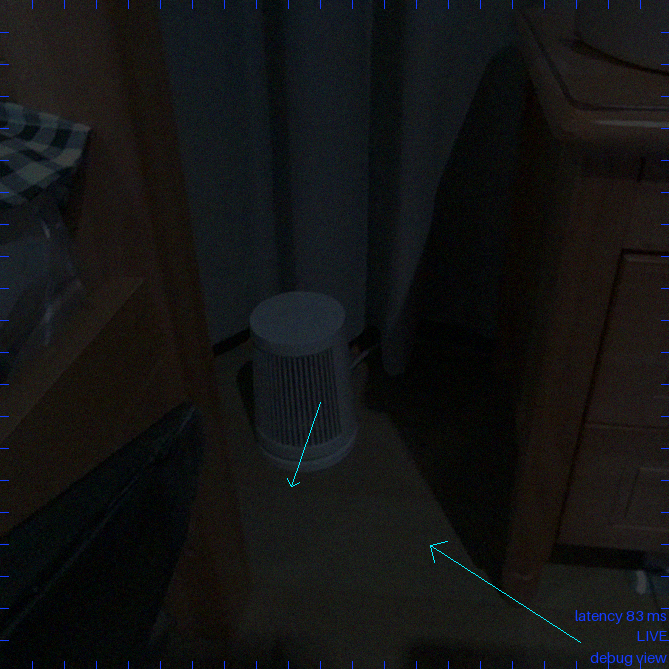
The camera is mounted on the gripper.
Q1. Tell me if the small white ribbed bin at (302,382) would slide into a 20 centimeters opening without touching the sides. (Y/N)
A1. Y

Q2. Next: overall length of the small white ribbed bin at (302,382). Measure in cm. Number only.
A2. 21.9

